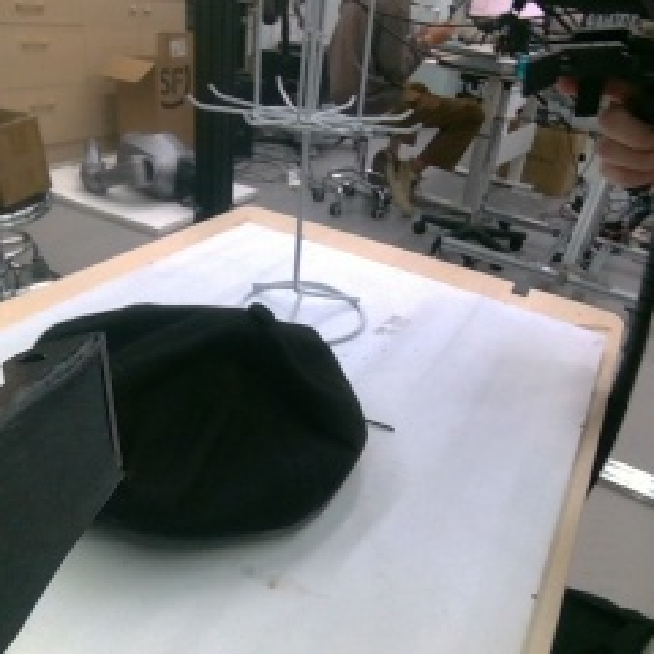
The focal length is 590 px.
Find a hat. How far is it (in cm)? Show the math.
Position in the image: (224, 410)
Edges: (171, 306), (258, 530)
Span in pixels = sqrt((258 - 171)^2 + (530 - 306)^2) = 240 px
Physical span: about 15.2 cm
Distance = focal length * physical span / span in pixels = 590 * 15.2 / 240 = 37.4 cm
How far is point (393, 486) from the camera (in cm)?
43.2
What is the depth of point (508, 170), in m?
3.526
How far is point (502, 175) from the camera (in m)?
3.528
